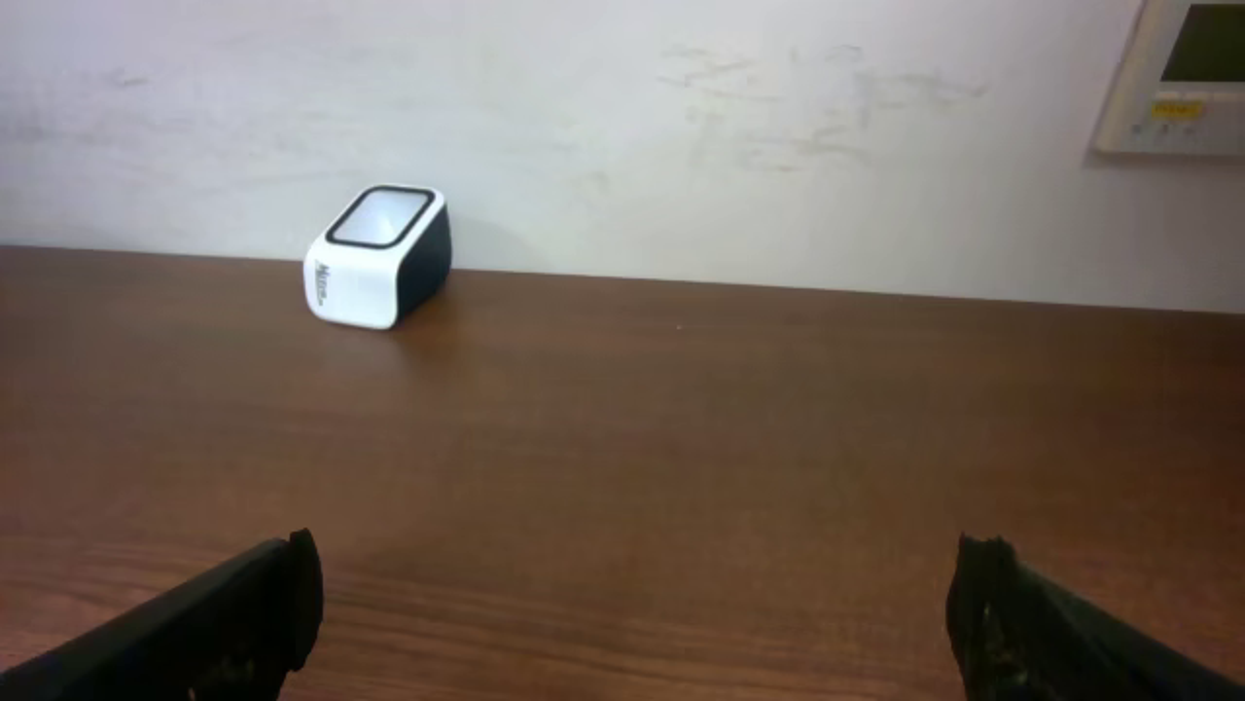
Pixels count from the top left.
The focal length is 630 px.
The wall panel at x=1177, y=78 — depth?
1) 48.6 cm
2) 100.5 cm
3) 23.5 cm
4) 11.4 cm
1
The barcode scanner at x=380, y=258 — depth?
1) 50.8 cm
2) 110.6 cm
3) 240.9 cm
1
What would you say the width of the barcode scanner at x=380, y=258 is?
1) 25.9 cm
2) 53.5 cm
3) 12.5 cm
3
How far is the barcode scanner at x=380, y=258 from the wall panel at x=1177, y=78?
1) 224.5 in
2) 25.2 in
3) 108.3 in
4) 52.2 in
2
